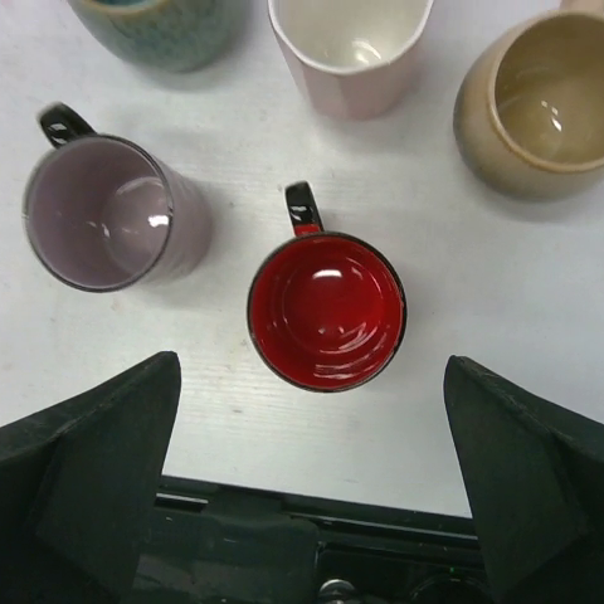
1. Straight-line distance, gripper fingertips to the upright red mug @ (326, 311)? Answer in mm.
200 mm
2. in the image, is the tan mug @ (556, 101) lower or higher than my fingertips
higher
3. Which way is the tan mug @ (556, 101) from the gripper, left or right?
right
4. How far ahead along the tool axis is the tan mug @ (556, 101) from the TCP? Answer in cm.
22.5 cm
